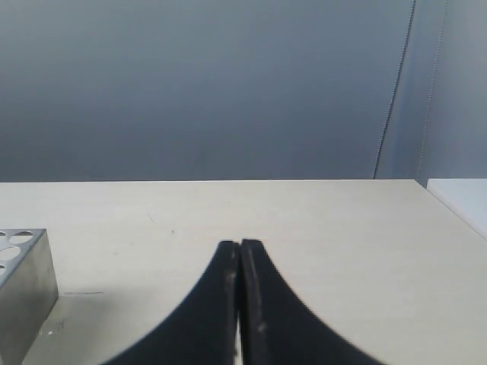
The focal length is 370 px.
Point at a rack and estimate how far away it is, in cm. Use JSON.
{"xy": [22, 296], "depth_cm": 33.7}
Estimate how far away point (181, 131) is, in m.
0.86
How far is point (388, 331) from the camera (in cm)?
37.7
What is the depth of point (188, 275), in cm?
45.1
